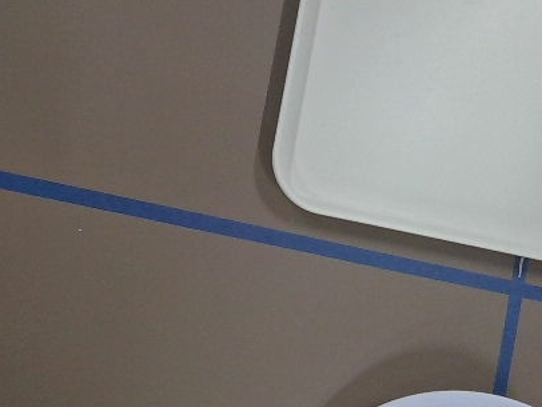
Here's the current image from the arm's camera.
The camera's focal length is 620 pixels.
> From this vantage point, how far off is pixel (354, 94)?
about 0.404m
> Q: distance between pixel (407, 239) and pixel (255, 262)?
about 0.103m
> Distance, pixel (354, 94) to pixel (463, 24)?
about 0.092m
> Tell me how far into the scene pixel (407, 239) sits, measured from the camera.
about 0.407m
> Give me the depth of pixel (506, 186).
about 0.425m
